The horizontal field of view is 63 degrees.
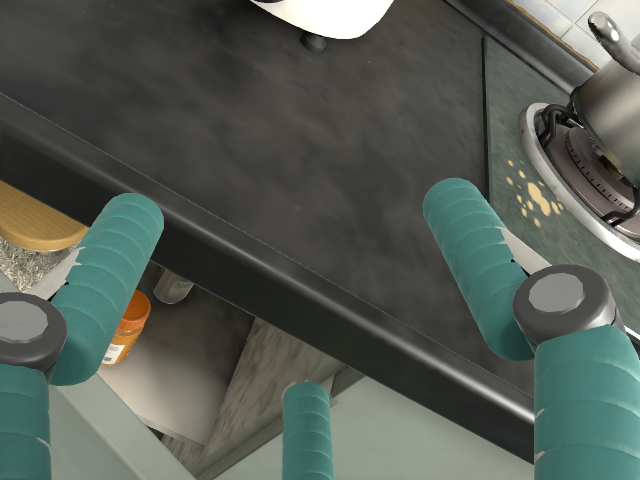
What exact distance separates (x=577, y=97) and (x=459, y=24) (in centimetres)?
21.5

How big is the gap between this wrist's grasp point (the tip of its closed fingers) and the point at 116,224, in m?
0.047

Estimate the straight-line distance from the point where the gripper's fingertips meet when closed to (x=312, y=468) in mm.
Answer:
43

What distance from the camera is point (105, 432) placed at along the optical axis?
0.750ft

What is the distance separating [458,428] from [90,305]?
0.323 metres

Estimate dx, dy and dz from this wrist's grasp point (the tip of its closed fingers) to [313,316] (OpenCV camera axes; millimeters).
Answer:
(2, 26, 152)

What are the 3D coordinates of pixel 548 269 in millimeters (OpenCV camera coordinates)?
(36, 5, 82)

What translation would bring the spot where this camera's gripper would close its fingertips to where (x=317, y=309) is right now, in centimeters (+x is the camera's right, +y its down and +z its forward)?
(0.4, 2.2, 14.8)

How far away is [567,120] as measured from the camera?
0.606m

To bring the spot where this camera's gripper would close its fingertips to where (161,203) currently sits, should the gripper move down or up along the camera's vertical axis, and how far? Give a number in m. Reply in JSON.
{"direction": "up", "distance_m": 0.033}

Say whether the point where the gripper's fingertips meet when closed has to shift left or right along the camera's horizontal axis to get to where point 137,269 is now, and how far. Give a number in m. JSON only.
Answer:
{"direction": "left", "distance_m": 0.031}

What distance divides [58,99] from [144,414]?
1.286 ft

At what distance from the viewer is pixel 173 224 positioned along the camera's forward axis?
0.842 feet

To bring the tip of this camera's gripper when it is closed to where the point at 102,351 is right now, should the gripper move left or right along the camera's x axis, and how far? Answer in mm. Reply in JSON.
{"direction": "left", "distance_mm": 31}

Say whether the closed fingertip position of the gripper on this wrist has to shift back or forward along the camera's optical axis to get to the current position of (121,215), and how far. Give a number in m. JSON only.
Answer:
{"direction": "back", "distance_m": 0.019}

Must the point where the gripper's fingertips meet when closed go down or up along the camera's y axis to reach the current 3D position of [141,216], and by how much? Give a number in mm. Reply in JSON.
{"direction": "up", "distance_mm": 20}

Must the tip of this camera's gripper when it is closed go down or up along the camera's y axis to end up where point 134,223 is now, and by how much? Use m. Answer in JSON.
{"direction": "up", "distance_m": 0.019}

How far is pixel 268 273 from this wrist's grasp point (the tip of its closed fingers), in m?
0.140

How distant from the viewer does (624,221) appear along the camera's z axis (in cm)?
48.6

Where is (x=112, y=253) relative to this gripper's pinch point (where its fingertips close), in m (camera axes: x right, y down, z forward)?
(-0.034, -0.013, -0.030)
